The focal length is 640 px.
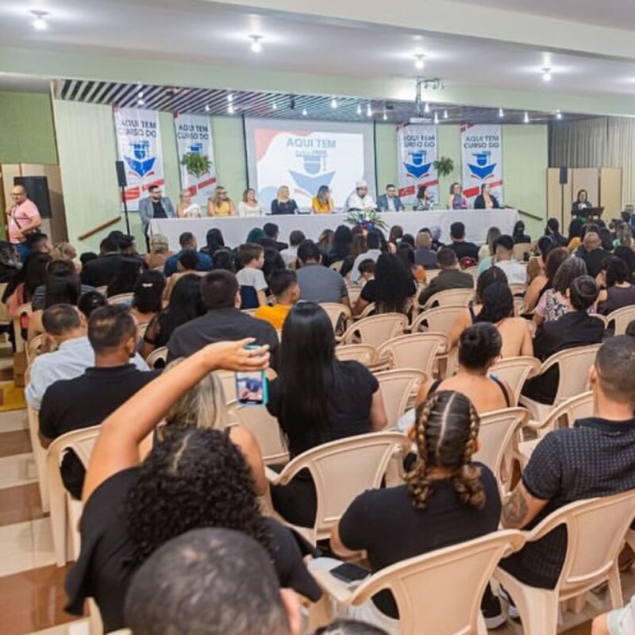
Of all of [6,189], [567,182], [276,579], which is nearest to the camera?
[276,579]

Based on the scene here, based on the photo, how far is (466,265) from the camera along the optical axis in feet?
26.8

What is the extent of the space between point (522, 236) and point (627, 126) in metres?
7.96

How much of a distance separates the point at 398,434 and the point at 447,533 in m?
0.68

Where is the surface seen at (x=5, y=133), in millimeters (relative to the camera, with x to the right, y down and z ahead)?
(-5355, -3158, 11070)

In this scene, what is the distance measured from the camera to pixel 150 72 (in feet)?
28.6

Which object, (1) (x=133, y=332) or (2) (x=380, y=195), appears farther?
(2) (x=380, y=195)

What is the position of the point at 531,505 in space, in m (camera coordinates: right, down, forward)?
(0.68, 0.59, 2.03)

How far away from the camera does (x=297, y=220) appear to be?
450 inches

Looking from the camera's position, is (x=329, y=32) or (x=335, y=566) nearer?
(x=335, y=566)

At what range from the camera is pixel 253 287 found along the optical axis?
218 inches

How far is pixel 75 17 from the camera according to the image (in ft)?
21.3

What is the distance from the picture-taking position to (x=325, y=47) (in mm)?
7902

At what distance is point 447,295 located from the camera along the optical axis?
222 inches

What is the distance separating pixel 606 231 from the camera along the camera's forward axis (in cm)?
780

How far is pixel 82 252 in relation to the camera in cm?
1077

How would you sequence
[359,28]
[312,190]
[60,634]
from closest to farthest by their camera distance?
[60,634], [359,28], [312,190]

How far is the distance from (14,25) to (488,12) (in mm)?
4952

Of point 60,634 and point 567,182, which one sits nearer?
point 60,634

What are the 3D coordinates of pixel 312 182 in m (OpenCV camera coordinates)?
(-0.11, -2.92, 13.88)

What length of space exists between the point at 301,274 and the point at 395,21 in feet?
8.74

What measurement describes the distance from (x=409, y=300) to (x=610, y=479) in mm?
3457

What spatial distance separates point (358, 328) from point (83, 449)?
8.56 ft
